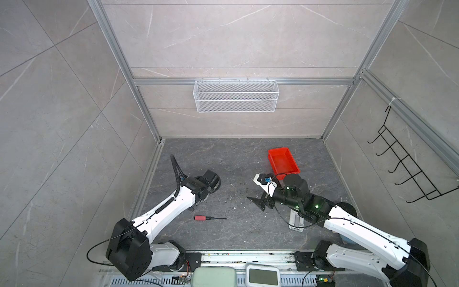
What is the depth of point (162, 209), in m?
0.471
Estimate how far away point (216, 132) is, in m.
1.248
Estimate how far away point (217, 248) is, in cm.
78.6
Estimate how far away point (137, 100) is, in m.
1.004
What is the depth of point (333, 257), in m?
0.609
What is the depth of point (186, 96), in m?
1.026
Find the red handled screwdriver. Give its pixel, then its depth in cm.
(197, 218), 85.8 cm
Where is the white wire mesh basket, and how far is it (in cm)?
(257, 96), 91.2 cm
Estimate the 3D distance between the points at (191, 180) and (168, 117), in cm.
69.8
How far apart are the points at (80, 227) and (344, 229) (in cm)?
89.4
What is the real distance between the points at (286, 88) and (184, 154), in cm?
74.2
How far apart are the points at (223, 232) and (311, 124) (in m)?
0.892
